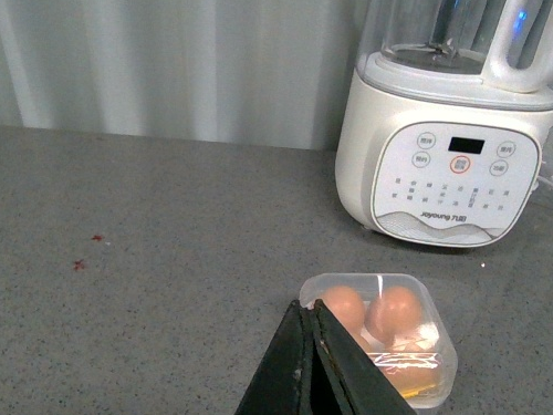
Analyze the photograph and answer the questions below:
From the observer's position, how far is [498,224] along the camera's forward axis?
0.466 metres

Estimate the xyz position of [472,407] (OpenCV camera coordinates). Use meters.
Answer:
(0.149, 0.152, 0.333)

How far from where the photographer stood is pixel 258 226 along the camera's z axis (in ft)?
1.724

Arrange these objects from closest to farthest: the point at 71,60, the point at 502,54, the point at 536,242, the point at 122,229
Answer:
the point at 502,54, the point at 122,229, the point at 536,242, the point at 71,60

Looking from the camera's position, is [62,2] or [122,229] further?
[62,2]

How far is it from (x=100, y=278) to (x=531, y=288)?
1.455 feet

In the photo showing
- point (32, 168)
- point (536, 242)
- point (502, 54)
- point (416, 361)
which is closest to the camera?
point (416, 361)

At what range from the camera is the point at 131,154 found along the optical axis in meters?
0.682

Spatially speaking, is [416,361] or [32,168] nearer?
[416,361]

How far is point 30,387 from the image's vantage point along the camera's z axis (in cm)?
30.7

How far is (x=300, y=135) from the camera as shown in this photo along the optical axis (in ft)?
2.342

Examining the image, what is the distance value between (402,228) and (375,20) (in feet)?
0.759

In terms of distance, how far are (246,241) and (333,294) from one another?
0.173m

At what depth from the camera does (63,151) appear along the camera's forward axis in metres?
0.672

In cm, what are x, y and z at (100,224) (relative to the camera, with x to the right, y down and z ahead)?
(-20.4, 1.9, 50.1)

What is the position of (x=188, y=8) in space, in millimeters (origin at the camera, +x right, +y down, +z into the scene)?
(-126, -285, 636)

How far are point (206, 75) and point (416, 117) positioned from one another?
0.366 m

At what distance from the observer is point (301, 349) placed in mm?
79

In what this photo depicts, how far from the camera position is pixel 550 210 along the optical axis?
634 mm

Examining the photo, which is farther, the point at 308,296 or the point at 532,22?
the point at 532,22

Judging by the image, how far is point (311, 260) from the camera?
47.6cm

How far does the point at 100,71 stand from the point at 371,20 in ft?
1.373
